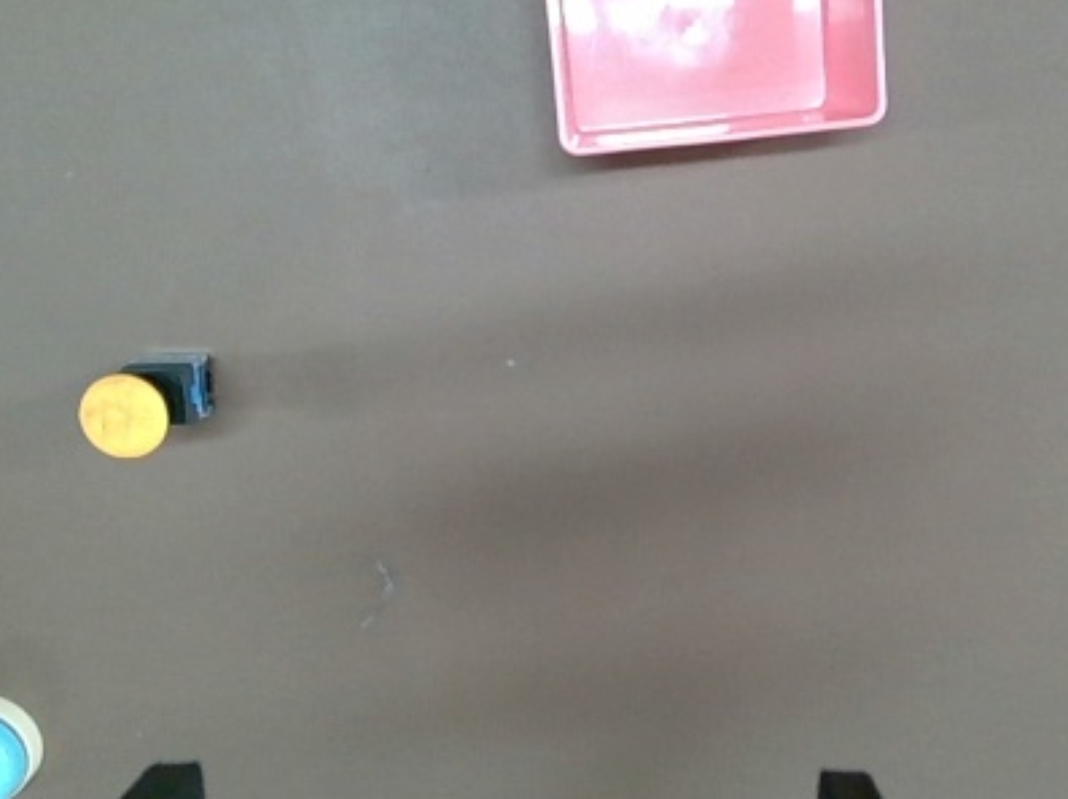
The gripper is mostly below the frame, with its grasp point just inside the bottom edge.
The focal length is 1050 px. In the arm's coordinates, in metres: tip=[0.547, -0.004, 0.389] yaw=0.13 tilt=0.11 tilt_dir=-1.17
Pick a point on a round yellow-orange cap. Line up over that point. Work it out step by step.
Round yellow-orange cap: at (127, 421)
Spot straight below the gripper: (539, 367)
Offset right in the picture: about -0.183 m
Offset up in the picture: about -0.006 m
Picture right, in the arm's axes = (cos(yaw), sin(yaw)) = (cos(0.13), sin(0.13)) = (0.992, 0.130)
Picture up, in the arm's axes = (-sin(yaw), cos(yaw)) = (-0.130, 0.992)
Move = offset right * picture right + offset up * picture up = -0.183 * (0.992, 0.130) + (-0.006) * (-0.130, 0.992) = (-0.181, -0.030) m
Target = tip + move = (0.547, -0.004) + (-0.181, -0.030) = (0.366, -0.034) m
Length of the move = sqrt((-0.181)^2 + (-0.030)^2) = 0.183 m
Lined up already (within 0.02 m)? 0.183 >= 0.02, so no
